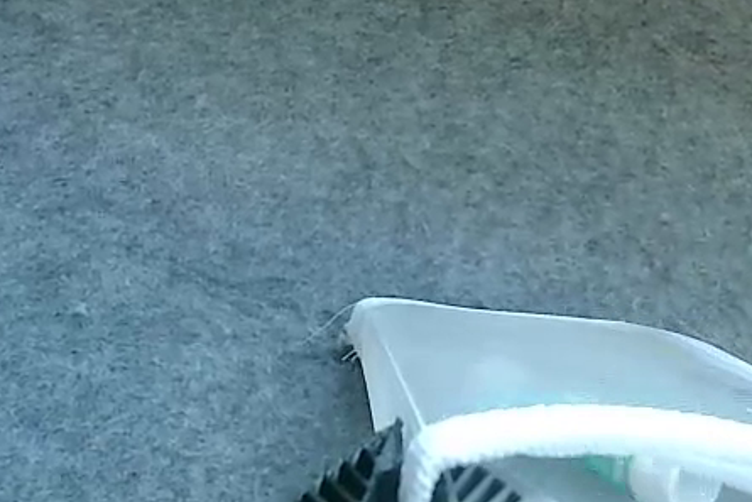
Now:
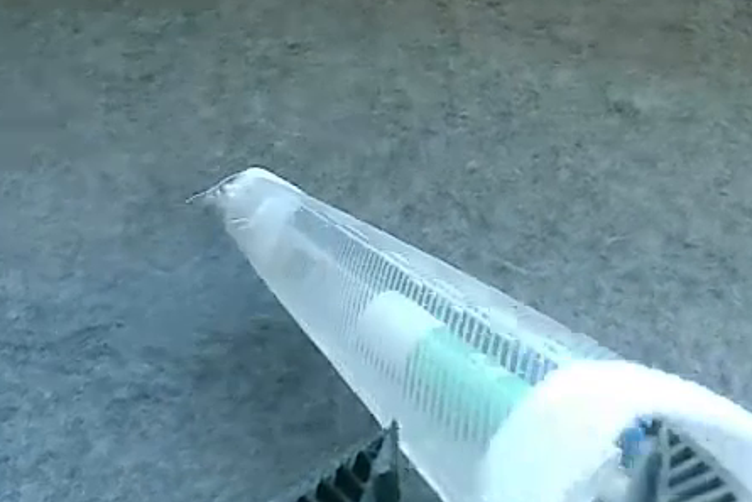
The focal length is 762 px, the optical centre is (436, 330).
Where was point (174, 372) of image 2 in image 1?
[345, 341]
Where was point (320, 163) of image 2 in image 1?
[519, 177]
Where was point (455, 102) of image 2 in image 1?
[657, 150]
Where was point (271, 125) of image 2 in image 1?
[480, 131]
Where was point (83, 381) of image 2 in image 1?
[260, 326]
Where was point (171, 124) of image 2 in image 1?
[390, 107]
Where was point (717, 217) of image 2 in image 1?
out of view
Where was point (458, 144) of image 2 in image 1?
[656, 192]
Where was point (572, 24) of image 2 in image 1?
out of view
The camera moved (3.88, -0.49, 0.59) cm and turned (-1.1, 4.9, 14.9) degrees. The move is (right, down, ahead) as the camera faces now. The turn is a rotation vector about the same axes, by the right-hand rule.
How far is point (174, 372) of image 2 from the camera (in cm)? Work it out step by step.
Match in image 1: (345, 341)
Lens distortion: small
Without the rotation = (345, 341) rotated by (1.1, -4.9, -14.9) degrees = (283, 358)
Parallax in x = 283 - 174 = 109 px
Pixels from centre = 283 - 436 = -153 px
Depth = (focal length · move right - pixels from centre · move ahead) / parallax = (762 · 3.88 - (-153) · 0.59) / 109 = (2956.56 - (-90.27)) / 109 = 3046.83 / 109 = 28.0 cm
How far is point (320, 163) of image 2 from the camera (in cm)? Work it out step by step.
Match in image 1: (519, 177)
Lens distortion: small
Without the rotation = (519, 177) rotated by (1.1, -4.9, -14.9) degrees = (410, 155)
Parallax in x = 410 - 320 = 90 px
Pixels from centre = 410 - 436 = -26 px
Depth = (focal length · move right - pixels from centre · move ahead) / parallax = (762 · 3.88 - (-26) · 0.59) / 90 = (2956.56 - (-15.34)) / 90 = 2971.9 / 90 = 33.0 cm
